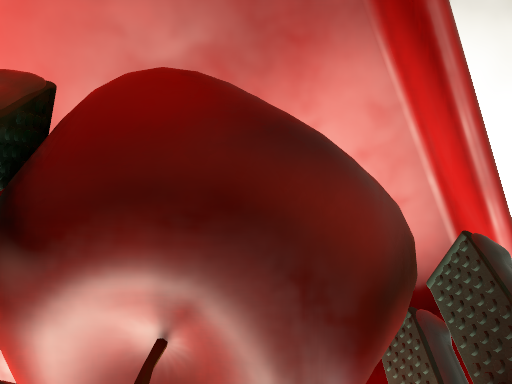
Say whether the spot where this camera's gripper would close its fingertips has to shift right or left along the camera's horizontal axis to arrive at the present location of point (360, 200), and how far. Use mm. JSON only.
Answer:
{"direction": "right", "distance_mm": 23}

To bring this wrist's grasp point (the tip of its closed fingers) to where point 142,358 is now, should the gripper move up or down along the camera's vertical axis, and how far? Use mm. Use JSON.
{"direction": "down", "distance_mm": 22}

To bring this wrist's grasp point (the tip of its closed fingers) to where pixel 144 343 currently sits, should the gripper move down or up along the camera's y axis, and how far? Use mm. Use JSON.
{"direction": "down", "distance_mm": 19}

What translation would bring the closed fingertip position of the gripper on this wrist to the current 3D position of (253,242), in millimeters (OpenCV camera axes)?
(4, -4, -58)

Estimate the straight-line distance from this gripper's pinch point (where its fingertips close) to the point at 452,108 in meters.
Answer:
0.074

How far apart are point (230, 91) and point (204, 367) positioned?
5.5 centimetres

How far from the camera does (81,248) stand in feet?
0.271

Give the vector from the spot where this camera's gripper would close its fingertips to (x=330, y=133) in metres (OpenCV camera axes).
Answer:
(0.039, -0.040, 0.087)

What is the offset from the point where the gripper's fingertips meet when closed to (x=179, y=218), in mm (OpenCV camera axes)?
(-8, -8, -57)

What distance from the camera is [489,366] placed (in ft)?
0.347

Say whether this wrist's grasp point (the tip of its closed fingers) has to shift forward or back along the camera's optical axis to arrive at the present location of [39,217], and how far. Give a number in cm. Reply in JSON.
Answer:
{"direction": "back", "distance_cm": 5.1}

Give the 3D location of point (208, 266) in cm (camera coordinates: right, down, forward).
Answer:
(-0.8, 1.2, 8.0)

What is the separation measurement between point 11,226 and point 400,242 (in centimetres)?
7.5

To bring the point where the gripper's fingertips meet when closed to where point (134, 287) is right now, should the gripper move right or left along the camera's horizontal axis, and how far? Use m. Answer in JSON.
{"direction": "left", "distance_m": 0.017}

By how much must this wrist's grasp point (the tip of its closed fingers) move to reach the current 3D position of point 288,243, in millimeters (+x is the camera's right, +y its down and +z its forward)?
(10, -4, -58)

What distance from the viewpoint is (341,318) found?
0.267ft

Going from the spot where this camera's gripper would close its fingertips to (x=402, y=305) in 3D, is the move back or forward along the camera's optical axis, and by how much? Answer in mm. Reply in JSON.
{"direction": "back", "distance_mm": 34}

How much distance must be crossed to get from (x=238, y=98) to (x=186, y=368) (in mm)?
55

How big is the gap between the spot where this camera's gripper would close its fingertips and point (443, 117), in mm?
81

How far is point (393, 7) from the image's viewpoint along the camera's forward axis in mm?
167
